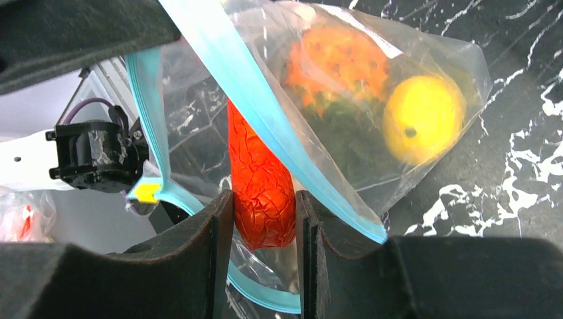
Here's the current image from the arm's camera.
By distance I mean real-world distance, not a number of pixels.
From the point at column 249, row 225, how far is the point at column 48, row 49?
around 100 mm
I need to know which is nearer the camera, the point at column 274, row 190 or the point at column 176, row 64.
the point at column 274, row 190
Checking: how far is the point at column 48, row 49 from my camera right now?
around 96 mm
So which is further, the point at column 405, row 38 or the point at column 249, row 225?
the point at column 405, row 38
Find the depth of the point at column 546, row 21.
around 253 mm
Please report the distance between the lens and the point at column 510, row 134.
around 258 mm
